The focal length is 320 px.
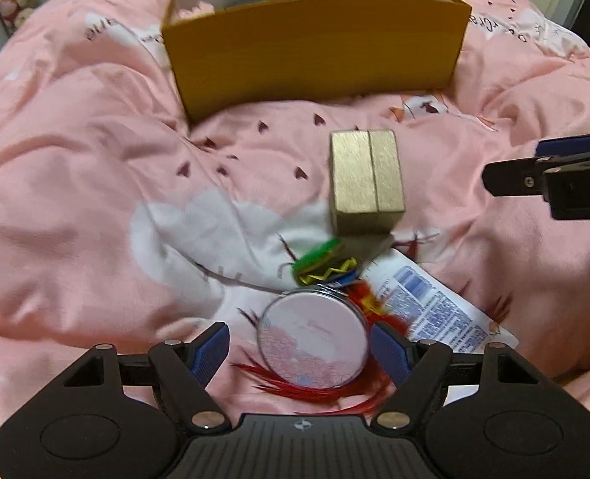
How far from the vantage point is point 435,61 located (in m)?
0.270

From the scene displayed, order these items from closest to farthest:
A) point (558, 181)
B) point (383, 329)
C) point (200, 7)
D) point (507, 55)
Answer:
point (558, 181) < point (383, 329) < point (507, 55) < point (200, 7)

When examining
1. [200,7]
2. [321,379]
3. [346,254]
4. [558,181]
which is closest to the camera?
[558,181]

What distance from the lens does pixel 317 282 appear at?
205mm

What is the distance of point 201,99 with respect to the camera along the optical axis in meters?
0.257

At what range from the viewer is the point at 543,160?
98mm

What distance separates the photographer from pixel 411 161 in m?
0.227

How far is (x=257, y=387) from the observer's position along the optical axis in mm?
176

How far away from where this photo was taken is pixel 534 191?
0.359ft

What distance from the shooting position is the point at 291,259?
8.57 inches

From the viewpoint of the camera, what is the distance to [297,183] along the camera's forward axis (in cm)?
23.0

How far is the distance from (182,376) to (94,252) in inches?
4.24

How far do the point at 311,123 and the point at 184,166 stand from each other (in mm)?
114

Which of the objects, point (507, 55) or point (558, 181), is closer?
point (558, 181)

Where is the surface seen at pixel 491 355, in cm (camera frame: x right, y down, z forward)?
(6.1, 3.5, 7.9)

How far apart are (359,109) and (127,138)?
0.677 feet

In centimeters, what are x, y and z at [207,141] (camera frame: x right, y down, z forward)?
(-7.6, -8.6, 25.9)

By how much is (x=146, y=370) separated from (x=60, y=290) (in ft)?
0.284

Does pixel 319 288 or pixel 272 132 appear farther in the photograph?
pixel 272 132

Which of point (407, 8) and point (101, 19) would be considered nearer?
point (407, 8)

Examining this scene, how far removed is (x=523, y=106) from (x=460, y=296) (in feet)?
0.608

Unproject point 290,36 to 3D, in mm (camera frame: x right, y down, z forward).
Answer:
(-4, -170, 225)

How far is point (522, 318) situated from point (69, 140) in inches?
11.53
